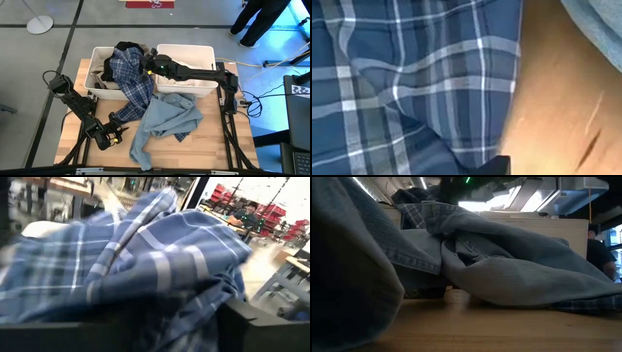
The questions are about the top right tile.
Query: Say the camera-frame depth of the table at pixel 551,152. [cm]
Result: 18.9 cm
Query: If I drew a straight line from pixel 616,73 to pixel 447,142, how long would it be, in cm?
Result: 10.5 cm
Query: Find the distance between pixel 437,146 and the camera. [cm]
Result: 18.7 cm
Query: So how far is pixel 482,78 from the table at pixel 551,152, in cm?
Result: 5.0 cm
